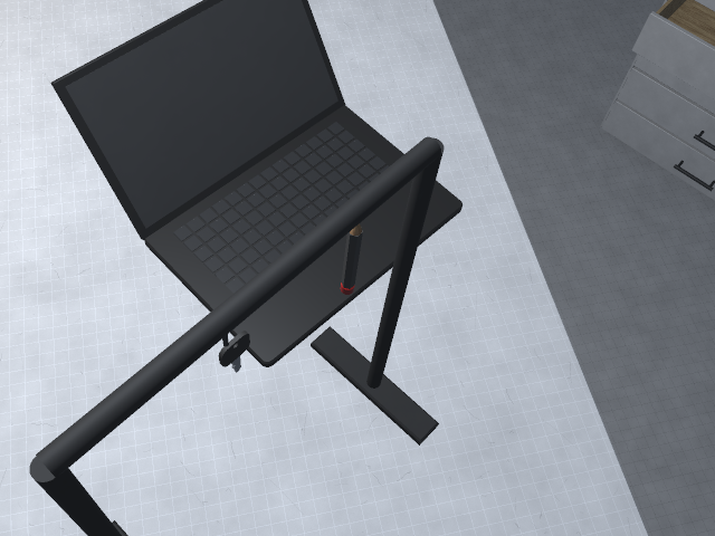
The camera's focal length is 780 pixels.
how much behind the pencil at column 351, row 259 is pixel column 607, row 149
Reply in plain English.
I'd say 1757 mm.

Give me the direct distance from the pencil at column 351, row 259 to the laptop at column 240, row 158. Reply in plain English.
479 mm

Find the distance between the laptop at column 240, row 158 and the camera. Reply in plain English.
Around 960 mm.

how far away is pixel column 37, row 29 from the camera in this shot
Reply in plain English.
Around 1082 mm.

